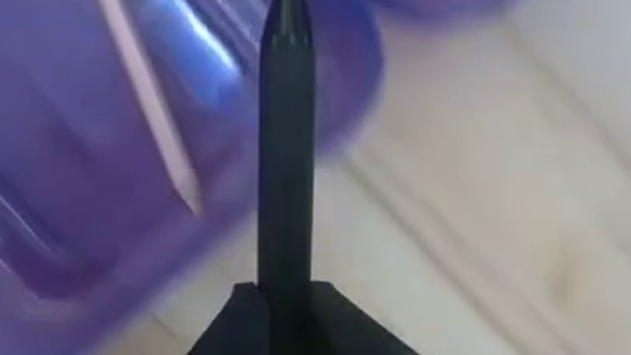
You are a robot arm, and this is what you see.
Question: Which of the spot at pixel [280, 188] and the spot at pixel [624, 41] is at the greater distance from the camera? Reply in plain English.
Answer: Checking the spot at pixel [280, 188] against the spot at pixel [624, 41], the farther from the camera turns out to be the spot at pixel [624, 41].

Question: Which of the spot at pixel [554, 352] and the spot at pixel [148, 164] is at the greater distance from the camera? Reply in plain English.
Answer: Checking the spot at pixel [554, 352] against the spot at pixel [148, 164], the farther from the camera turns out to be the spot at pixel [554, 352].

Question: Which of the spot at pixel [137, 352] and the spot at pixel [612, 72] is at the greater distance from the camera? Reply in plain English.
Answer: Checking the spot at pixel [137, 352] against the spot at pixel [612, 72], the farther from the camera turns out to be the spot at pixel [612, 72].

Question: need distance the spot at pixel [624, 41] to the spot at pixel [487, 16]
Reply in plain English.
Answer: The distance separating the spot at pixel [624, 41] and the spot at pixel [487, 16] is roughly 47 millimeters.

Question: What's the depth to the spot at pixel [487, 16]? Reply in plain English.
Answer: The depth of the spot at pixel [487, 16] is 198 millimeters.

Question: Please determine how far apart the spot at pixel [612, 72] and the spot at pixel [137, 352] are. Reply in plain English.
Answer: Measured point to point, the spot at pixel [612, 72] and the spot at pixel [137, 352] are 182 millimeters apart.

